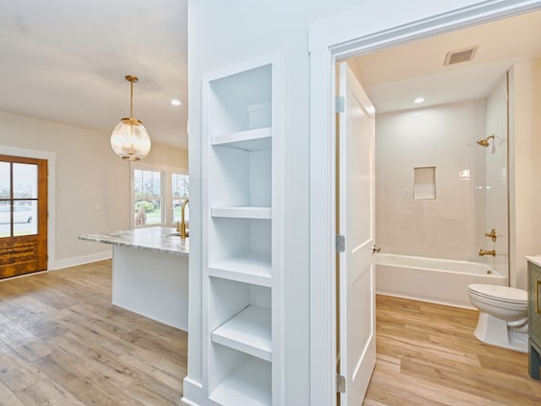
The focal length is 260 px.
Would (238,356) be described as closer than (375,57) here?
Yes

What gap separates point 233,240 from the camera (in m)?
1.67

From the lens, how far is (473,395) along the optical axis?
1610 millimetres

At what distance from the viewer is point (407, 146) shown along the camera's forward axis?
3.76 m

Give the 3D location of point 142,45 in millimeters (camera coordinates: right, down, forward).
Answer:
(-1136, -1396, 2290)

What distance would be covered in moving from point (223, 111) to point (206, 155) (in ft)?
1.03

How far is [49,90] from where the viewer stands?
3.25 m

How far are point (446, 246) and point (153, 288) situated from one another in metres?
3.77

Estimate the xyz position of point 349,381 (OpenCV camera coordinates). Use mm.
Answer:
(411, 927, 1319)

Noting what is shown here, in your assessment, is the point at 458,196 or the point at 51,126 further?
the point at 51,126

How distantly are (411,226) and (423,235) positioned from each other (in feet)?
0.68

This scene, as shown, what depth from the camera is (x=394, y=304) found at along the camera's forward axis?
2996 millimetres

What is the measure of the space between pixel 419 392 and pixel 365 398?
1.22 feet

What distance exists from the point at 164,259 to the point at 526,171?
365 centimetres

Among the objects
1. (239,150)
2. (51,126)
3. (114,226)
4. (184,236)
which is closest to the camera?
(239,150)

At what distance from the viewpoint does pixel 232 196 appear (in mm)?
1629

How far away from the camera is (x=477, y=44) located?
2062 millimetres

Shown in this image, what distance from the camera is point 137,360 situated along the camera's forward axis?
6.68ft

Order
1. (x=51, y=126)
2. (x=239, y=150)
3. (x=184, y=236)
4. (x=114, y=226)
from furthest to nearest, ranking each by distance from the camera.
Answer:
(x=114, y=226), (x=51, y=126), (x=184, y=236), (x=239, y=150)

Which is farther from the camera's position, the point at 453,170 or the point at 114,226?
the point at 114,226

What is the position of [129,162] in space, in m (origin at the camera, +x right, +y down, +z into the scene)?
(-3.07, -0.88, 5.66)

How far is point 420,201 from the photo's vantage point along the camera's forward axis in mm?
3667

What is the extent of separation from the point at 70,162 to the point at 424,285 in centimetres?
608
